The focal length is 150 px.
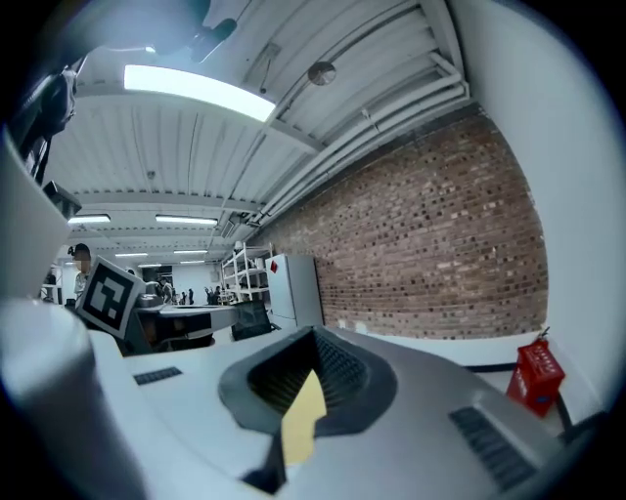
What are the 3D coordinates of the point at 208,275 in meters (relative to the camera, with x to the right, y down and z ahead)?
(-4.038, 0.904, 4.894)

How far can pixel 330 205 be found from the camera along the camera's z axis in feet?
6.57

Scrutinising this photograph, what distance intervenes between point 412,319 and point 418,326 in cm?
9.4

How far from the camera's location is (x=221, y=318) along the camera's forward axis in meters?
0.17

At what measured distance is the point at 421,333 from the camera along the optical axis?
1.19 m

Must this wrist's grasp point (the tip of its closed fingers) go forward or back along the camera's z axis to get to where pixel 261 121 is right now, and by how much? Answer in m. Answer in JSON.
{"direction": "forward", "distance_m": 0.853}

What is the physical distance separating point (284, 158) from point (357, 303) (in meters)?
2.21

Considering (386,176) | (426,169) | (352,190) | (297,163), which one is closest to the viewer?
(426,169)

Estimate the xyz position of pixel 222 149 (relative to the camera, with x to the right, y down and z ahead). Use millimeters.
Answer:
(-1147, -1272, 1444)

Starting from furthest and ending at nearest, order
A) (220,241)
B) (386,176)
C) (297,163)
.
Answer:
(220,241) > (297,163) > (386,176)

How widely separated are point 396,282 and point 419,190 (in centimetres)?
94.9

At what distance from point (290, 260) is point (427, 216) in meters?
1.60

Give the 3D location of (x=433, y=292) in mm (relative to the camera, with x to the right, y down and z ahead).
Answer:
(1107, 377, 1139)

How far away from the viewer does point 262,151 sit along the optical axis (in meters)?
1.69

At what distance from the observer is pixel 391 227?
4.680 feet

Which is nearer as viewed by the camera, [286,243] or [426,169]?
[426,169]

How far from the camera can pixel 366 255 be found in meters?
1.65

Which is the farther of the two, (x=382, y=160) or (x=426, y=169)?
(x=382, y=160)

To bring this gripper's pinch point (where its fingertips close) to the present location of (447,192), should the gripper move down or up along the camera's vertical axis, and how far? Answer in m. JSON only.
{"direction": "up", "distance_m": 0.591}

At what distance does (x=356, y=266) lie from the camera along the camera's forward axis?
5.701 ft

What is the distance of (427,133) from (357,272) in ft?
5.72

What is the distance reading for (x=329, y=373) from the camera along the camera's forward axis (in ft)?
0.26

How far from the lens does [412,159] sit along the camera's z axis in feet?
3.96

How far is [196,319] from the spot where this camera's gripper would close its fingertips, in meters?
0.14

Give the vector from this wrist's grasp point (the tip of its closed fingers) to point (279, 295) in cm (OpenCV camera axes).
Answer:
(-46.8, 52.2, 178.4)

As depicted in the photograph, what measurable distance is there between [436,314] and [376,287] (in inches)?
26.93

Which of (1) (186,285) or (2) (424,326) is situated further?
(1) (186,285)
